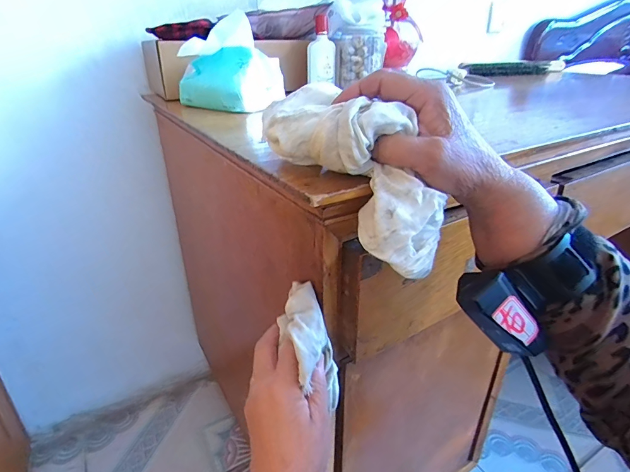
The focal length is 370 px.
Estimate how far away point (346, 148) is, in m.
0.245
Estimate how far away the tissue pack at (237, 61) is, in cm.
56.7
